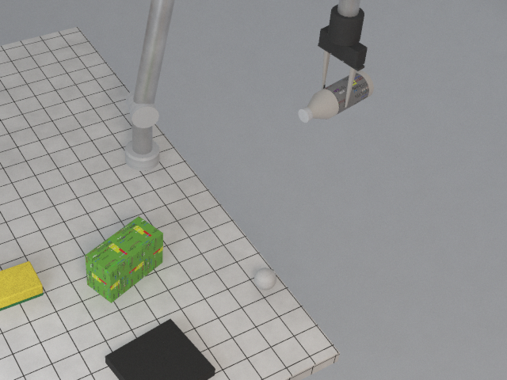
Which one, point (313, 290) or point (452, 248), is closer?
point (313, 290)

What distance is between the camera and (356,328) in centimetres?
259.1

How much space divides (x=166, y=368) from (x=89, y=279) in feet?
0.746

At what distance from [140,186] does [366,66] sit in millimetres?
2085

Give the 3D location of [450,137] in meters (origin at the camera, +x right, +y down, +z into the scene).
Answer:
(0.760, -0.204, 3.299)

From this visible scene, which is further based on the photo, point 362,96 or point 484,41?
point 484,41

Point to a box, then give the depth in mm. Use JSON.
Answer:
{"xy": [124, 259], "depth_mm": 1451}

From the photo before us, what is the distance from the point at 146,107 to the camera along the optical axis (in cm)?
162.0

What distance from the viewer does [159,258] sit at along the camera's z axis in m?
1.540

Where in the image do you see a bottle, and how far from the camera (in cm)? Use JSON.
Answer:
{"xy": [337, 97], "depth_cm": 176.0}

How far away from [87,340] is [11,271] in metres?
0.188

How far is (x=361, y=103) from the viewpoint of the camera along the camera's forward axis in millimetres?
3404

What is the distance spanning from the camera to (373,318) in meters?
2.625

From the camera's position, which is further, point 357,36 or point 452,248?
point 452,248

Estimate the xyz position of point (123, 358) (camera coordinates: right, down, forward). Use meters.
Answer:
(-0.210, 0.272, 1.378)

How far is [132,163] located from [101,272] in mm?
331

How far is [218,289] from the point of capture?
1525 mm

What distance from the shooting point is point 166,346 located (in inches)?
55.21

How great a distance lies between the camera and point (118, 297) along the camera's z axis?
4.889ft
